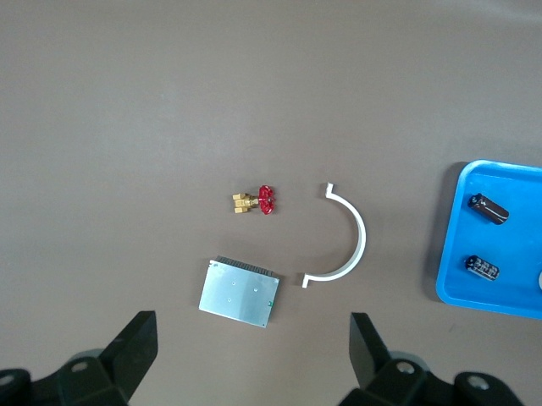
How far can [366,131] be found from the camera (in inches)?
23.28

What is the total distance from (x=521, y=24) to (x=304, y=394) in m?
0.784

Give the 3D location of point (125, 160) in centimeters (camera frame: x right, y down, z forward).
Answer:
(-28.1, -8.8, 62.1)

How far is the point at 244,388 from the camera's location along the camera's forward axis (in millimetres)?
660

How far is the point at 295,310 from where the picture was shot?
636mm

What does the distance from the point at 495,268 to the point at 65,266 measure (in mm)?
815

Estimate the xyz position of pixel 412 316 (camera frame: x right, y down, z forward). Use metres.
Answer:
(0.265, 0.211, 0.625)

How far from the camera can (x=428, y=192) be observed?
0.597 metres

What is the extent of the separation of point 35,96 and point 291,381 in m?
0.742

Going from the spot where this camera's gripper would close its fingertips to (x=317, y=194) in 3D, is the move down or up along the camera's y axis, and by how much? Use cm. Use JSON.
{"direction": "up", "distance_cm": 8.4}

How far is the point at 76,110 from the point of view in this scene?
0.616 metres

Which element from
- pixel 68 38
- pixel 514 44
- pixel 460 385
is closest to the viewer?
pixel 460 385

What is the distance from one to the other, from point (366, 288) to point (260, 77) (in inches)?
17.32

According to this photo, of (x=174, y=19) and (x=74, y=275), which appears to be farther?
(x=74, y=275)

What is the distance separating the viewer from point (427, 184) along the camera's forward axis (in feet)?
1.955

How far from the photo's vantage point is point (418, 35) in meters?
0.569

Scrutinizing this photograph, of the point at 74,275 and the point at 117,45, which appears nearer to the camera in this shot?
the point at 117,45

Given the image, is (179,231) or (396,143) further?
(179,231)

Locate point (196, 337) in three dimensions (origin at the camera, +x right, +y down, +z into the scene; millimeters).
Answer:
(-154, 263, 653)

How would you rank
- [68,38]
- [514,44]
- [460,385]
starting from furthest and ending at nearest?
[68,38] > [514,44] > [460,385]

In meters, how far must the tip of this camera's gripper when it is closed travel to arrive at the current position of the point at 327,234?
0.465

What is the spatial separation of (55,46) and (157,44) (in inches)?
7.66

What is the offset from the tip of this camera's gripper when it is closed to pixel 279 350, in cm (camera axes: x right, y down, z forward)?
(2.1, 22.3, 48.3)

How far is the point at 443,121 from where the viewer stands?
22.92 inches

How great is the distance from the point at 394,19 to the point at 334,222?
1.222 feet

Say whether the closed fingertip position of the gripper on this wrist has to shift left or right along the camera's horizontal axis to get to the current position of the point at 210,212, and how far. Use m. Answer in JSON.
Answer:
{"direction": "left", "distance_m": 0.110}

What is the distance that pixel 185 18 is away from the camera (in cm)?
58.7
